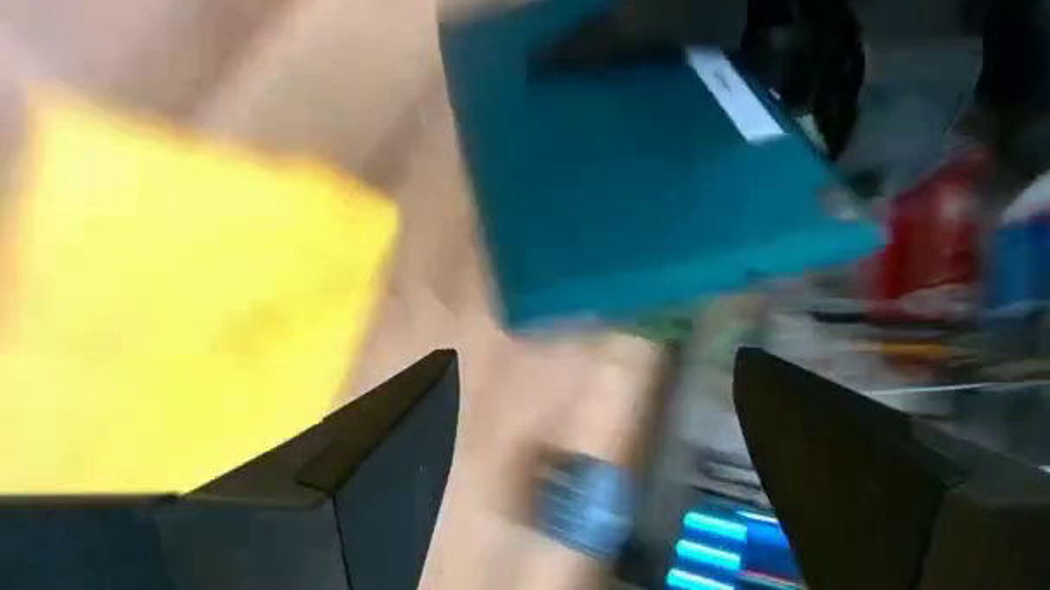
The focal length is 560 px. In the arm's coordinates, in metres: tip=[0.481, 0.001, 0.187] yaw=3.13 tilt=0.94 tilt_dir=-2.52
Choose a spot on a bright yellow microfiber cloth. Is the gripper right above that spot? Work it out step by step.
Bright yellow microfiber cloth: pixel (194, 251)
Going straight down, the gripper lands at: (242, 366)
Error right in the image ≈ -0.023 m
Error up in the image ≈ 0.046 m
Image right, in the arm's axes = (cos(yaw), sin(yaw)) = (cos(3.13), sin(3.13)) = (-1.000, 0.012)
Image up, in the arm's axes = (-sin(yaw), cos(yaw)) = (-0.012, -1.000)
Move = error right * image right + error up * image up = -0.023 * (-1.000, 0.012) + 0.046 * (-0.012, -1.000) = (0.022, -0.046) m
Target = tip + move = (0.481, 0.001) + (0.022, -0.046) = (0.503, -0.045) m
Distance to move = sqrt(0.022^2 + (-0.046)^2) = 0.051 m
Lined up (within 0.02 m)? 0.051 >= 0.02, so no
